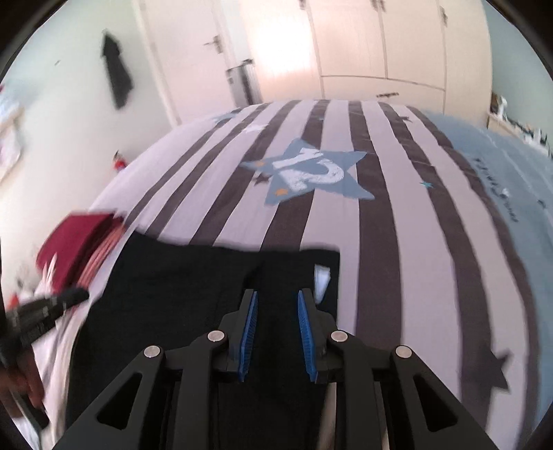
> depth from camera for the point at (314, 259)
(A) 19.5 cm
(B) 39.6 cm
A
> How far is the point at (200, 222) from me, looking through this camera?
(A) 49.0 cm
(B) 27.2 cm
B
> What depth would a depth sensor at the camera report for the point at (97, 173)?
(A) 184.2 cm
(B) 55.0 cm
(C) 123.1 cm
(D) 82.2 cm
C
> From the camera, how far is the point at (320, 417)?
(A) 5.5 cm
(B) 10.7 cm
B
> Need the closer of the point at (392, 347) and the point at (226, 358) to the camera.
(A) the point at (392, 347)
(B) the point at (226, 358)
B
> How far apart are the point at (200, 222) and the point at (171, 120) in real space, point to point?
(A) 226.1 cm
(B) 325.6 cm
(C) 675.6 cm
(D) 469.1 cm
A
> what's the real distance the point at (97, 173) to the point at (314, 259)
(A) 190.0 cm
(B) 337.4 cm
A
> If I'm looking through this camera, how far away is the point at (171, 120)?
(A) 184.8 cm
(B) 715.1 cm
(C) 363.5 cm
A
